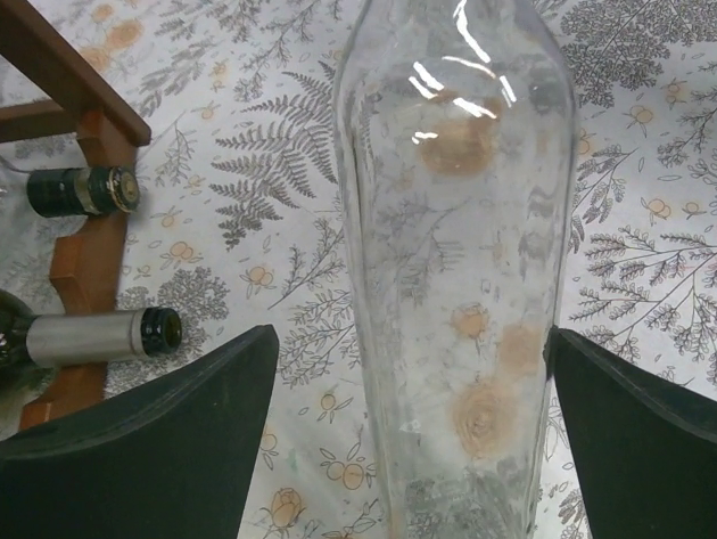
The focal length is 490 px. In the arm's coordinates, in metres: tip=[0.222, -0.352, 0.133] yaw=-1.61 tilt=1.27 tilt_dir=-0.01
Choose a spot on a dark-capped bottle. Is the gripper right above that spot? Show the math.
Dark-capped bottle: at (3, 344)
Where the gripper would land: (439, 402)
Offset right in the image ≈ -0.227 m
Offset up in the image ≈ 0.025 m
Image right, in the arm's axes = (cos(yaw), sin(yaw)) = (cos(-1.61), sin(-1.61)) = (-0.039, -0.999)
Image up, in the arm's axes = (-sin(yaw), cos(yaw)) = (0.999, -0.039)
Move = offset right * image right + offset up * image up = -0.227 * (-0.039, -0.999) + 0.025 * (0.999, -0.039) = (0.034, 0.226) m
Goal = tip + move = (0.222, -0.352) + (0.034, 0.226) = (0.256, -0.126) m
Distance to move = sqrt(0.034^2 + 0.226^2) = 0.229 m
Lined up (within 0.02 m)? 0.229 >= 0.02, so no
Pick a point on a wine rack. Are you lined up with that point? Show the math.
Wine rack: at (84, 111)
Where the gripper would land: (439, 402)
Offset right in the image ≈ -0.226 m
Offset up in the image ≈ 0.180 m
Image right, in the arm's axes = (cos(yaw), sin(yaw)) = (cos(-1.61), sin(-1.61)) = (-0.039, -0.999)
Image up, in the arm's axes = (-sin(yaw), cos(yaw)) = (0.999, -0.039)
Move = offset right * image right + offset up * image up = -0.226 * (-0.039, -0.999) + 0.180 * (0.999, -0.039) = (0.189, 0.219) m
Goal = tip + move = (0.222, -0.352) + (0.189, 0.219) = (0.411, -0.133) m
Distance to move = sqrt(0.189^2 + 0.219^2) = 0.289 m
Lined up (within 0.02 m)? 0.289 >= 0.02, so no
